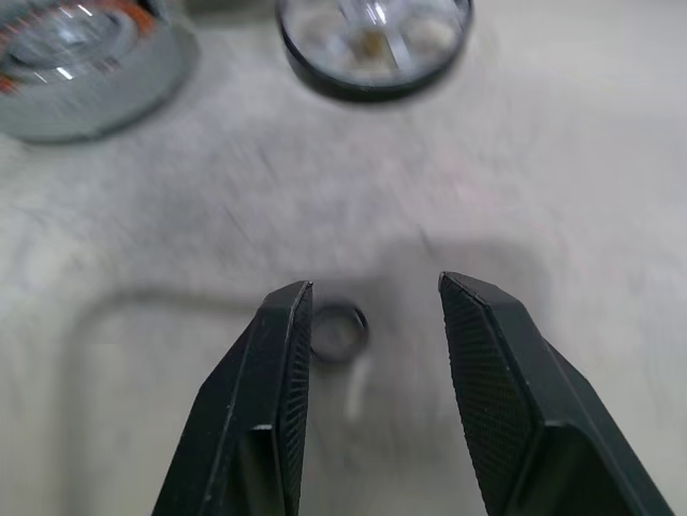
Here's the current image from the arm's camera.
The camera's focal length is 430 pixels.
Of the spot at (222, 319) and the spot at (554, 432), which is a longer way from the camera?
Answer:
the spot at (222, 319)
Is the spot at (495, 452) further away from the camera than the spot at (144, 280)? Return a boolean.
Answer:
false
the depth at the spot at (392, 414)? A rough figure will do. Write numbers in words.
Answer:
eleven centimetres
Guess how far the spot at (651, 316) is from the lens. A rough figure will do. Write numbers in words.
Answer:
twelve centimetres
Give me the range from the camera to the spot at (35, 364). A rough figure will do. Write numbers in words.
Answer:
twelve centimetres
